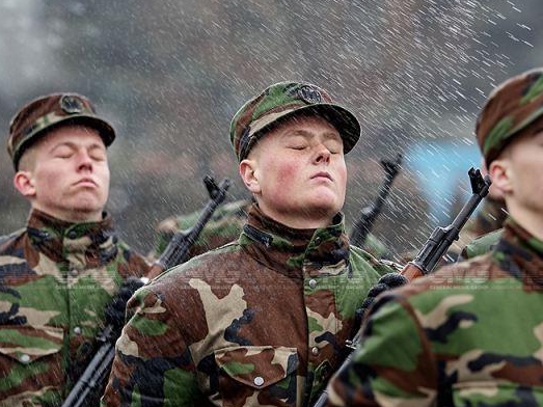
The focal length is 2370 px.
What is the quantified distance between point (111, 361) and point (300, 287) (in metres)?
2.46

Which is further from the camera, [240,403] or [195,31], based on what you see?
[195,31]

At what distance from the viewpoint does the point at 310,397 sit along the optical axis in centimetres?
781

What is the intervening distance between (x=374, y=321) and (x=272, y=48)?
28.2 meters

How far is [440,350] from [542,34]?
2791cm

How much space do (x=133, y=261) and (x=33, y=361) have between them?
114 centimetres

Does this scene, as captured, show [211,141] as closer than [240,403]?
No

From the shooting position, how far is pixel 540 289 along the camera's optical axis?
5.84 metres

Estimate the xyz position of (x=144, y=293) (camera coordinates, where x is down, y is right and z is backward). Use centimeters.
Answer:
(31, -43, -812)

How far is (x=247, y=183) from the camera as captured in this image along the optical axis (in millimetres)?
8596

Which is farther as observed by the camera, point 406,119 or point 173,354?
point 406,119

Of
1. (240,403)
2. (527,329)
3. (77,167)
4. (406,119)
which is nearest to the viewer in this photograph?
(527,329)

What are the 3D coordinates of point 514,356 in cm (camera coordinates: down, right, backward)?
(37, 58, -569)

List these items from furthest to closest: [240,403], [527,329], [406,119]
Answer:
1. [406,119]
2. [240,403]
3. [527,329]

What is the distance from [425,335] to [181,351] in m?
2.24

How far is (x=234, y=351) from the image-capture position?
785cm

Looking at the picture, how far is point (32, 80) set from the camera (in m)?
32.3

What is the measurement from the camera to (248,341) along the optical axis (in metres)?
7.89

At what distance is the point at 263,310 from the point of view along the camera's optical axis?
802cm

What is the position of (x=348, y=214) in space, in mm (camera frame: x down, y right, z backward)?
(123, 864, -26616)

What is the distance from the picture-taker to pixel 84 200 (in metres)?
11.1

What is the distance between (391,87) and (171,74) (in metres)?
3.53

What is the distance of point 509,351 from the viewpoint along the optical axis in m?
5.70
